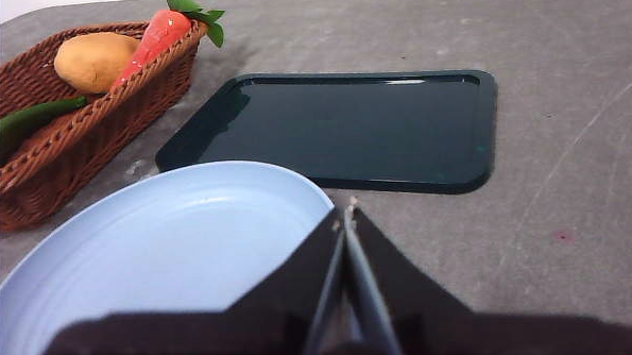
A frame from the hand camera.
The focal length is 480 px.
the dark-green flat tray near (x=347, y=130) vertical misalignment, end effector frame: 7cm down.
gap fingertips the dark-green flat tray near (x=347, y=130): 26cm.
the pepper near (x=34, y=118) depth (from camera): 45cm.
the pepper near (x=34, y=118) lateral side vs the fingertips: Left.
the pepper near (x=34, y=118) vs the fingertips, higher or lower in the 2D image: Higher.
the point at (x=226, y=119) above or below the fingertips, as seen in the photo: Above.
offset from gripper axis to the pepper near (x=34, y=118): 29cm left, 8cm down.
